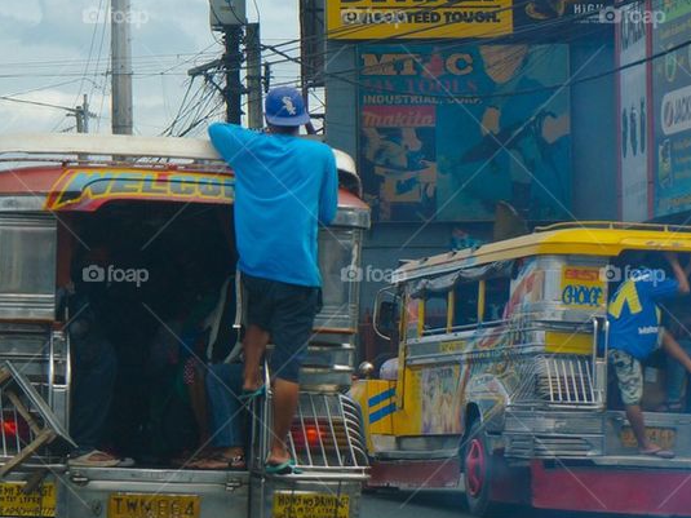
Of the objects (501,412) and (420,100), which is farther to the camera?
(420,100)

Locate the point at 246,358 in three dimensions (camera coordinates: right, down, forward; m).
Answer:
(-0.49, 0.49, 8.48)

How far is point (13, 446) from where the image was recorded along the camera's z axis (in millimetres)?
8148

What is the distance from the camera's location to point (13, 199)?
824cm

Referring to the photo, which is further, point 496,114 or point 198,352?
point 496,114

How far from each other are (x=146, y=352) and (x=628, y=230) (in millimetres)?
6301

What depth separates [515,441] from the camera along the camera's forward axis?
583 inches

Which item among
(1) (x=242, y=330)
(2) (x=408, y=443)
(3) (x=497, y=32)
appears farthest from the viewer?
(3) (x=497, y=32)

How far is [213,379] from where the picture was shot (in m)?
8.70

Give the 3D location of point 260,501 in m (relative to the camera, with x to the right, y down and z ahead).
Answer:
(-0.41, 1.18, 8.33)

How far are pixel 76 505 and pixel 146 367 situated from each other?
1671mm

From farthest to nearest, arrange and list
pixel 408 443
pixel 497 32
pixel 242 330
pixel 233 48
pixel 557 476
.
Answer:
pixel 497 32
pixel 233 48
pixel 408 443
pixel 557 476
pixel 242 330

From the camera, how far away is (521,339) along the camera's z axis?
14.9 metres

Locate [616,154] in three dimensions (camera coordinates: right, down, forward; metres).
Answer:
(5.91, -2.28, 37.62)

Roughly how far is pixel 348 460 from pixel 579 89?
3294cm

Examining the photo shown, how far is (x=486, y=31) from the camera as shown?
129 ft

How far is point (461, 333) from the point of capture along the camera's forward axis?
1664cm

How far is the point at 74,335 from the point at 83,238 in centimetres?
64

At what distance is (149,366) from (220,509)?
5.03 ft

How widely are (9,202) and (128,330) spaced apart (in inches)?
64.2

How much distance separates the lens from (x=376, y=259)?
40.4 meters

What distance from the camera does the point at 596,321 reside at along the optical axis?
14581 millimetres

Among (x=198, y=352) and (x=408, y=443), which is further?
(x=408, y=443)
